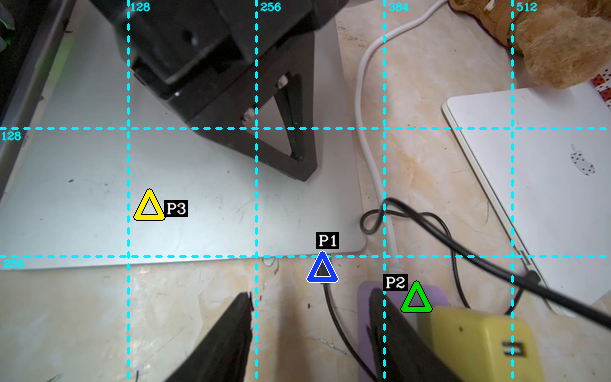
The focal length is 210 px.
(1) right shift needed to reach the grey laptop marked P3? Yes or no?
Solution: No.
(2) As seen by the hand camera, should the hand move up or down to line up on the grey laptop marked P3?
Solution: Up.
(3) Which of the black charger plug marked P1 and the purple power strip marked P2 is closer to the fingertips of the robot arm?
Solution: The black charger plug.
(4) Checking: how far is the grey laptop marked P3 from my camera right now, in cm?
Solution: 13.3 cm.
